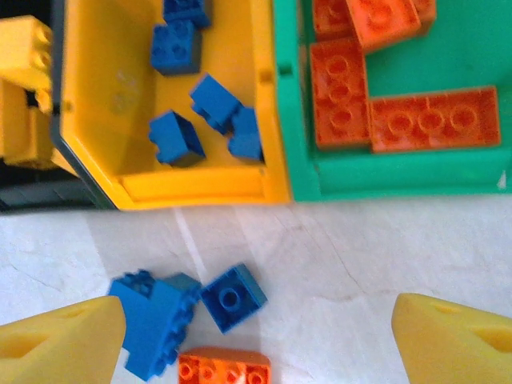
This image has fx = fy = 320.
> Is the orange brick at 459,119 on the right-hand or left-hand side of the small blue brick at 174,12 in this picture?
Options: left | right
right
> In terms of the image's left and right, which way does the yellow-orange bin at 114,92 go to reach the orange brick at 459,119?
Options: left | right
right
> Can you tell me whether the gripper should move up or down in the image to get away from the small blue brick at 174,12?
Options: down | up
down
